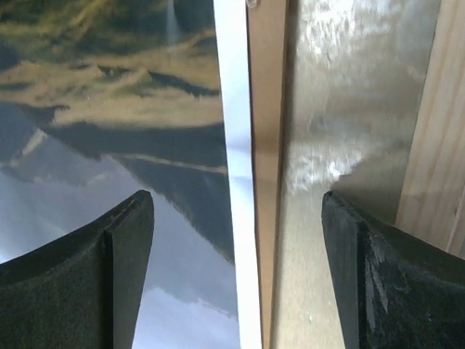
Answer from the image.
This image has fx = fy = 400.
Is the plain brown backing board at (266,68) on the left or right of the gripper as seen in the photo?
right

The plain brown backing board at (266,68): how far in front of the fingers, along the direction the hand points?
1.2 inches

